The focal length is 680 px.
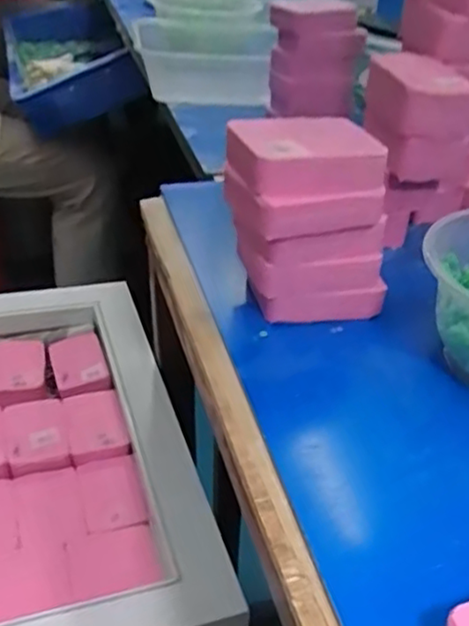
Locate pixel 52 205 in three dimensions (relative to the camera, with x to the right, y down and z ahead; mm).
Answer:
(-327, -188, 1307)

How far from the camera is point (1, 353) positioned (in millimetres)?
632

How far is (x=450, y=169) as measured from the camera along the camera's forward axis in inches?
17.30

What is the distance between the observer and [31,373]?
2.002ft

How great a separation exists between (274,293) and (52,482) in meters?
0.260

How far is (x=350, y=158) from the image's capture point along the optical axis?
346 mm

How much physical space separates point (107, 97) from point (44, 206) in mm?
245

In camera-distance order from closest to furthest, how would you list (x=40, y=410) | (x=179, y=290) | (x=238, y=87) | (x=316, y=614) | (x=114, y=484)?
(x=316, y=614) → (x=179, y=290) → (x=114, y=484) → (x=40, y=410) → (x=238, y=87)

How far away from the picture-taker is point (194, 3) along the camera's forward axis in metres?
0.889

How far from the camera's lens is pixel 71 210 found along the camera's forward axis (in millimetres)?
1282

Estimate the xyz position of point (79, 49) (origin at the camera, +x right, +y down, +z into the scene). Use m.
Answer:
(-0.283, -0.483, 1.379)

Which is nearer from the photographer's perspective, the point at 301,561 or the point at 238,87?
the point at 301,561

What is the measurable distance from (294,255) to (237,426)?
0.098 m

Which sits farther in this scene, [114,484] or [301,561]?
[114,484]

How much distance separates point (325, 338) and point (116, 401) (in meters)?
0.270

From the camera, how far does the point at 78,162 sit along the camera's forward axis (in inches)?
48.71

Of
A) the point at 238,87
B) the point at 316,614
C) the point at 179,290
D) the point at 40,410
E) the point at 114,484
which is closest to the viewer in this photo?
the point at 316,614

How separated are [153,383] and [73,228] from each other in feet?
2.641

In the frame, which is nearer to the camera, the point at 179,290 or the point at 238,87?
the point at 179,290

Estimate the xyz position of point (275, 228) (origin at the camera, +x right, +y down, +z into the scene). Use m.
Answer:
(0.021, -0.040, 0.342)

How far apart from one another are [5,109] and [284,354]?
1090 mm

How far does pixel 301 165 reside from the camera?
1.115 ft

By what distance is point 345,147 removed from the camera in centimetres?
35.6
